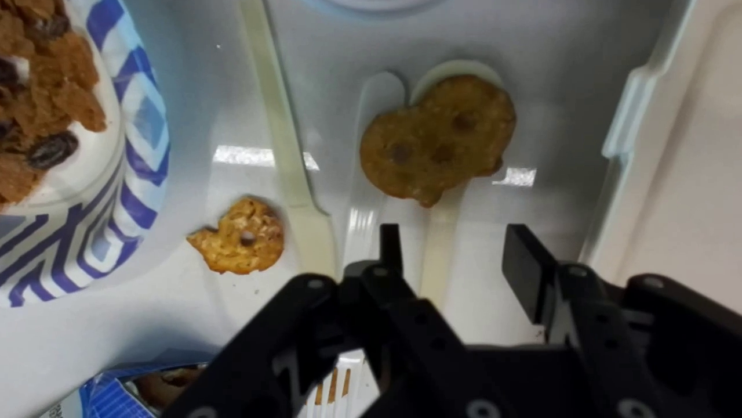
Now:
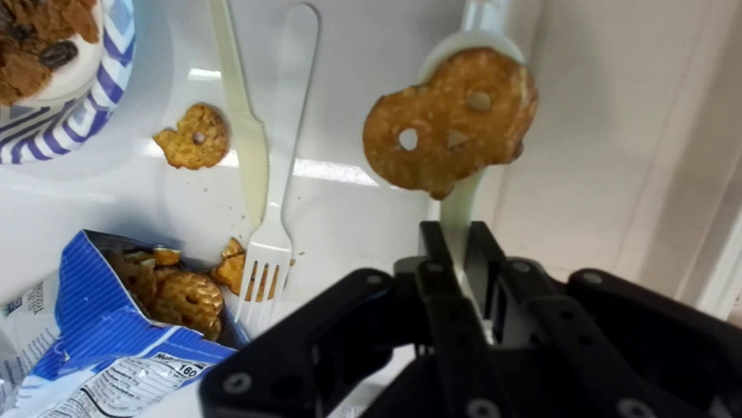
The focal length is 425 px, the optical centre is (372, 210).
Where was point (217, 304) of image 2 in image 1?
hidden
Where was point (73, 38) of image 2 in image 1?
[70, 127]
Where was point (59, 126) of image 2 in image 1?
[72, 260]
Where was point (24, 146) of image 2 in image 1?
[27, 288]
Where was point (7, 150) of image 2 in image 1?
[4, 294]
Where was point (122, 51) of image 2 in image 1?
[154, 168]
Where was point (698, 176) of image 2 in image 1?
out of view
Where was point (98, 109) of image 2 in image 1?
[126, 240]
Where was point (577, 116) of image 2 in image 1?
[728, 192]
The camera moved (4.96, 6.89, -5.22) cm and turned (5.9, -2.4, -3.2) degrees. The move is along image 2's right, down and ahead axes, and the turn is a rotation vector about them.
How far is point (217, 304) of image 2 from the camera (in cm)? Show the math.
Same point in image 1: hidden, so can't triangulate
Estimated depth: about 26.0 cm
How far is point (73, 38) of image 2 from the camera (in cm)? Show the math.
Same point in image 1: (70, 127)
Lens distortion: small
With the camera's turn undone = (70, 127) rotated by (-5.9, 2.4, 3.2) degrees = (104, 158)
Shift in y = 158 - 38 = 120 px
Pixels from centre = 158 - 210 = -52 px
Depth = (focal length * move down - pixels from centre * move ahead) / shift = (425 * 6.89 - (-52) * (-5.22)) / 120 = (2928.25 - 271.44) / 120 = 2656.81 / 120 = 22.1 cm
